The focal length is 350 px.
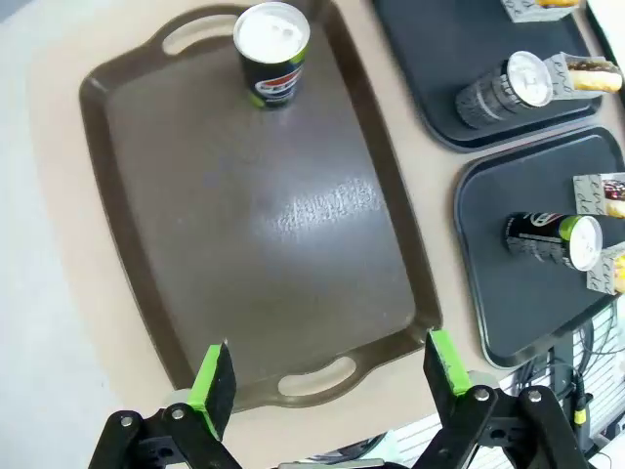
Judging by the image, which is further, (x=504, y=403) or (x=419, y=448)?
(x=419, y=448)

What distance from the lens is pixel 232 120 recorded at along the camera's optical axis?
33.1cm

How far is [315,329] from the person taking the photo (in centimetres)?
35.7

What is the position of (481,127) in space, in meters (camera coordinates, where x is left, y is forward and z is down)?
(-0.188, 0.351, -0.125)

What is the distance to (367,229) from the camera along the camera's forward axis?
1.161 feet

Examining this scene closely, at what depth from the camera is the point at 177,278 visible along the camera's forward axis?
33.7cm

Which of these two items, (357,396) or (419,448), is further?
(419,448)

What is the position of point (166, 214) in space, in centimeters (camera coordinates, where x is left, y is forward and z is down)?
(14.5, 33.1, -2.5)

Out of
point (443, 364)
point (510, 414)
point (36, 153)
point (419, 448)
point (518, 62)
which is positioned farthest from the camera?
point (419, 448)

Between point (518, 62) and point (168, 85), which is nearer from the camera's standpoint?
point (518, 62)

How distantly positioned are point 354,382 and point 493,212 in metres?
0.243

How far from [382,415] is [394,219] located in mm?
230

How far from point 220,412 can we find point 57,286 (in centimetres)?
34.3

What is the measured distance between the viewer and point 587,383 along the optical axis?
1.971 ft

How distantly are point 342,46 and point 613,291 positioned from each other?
45.9 cm

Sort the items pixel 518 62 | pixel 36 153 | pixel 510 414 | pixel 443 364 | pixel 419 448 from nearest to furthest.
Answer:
1. pixel 510 414
2. pixel 443 364
3. pixel 518 62
4. pixel 36 153
5. pixel 419 448

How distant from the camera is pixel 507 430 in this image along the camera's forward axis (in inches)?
3.33

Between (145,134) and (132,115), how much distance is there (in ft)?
0.090

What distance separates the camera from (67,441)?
13.60 inches

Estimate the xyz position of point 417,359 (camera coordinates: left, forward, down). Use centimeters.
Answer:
(-11.9, 37.6, 13.6)

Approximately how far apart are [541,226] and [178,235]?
1.211 ft

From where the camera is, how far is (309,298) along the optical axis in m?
0.353

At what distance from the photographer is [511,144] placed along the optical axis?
36.5 cm
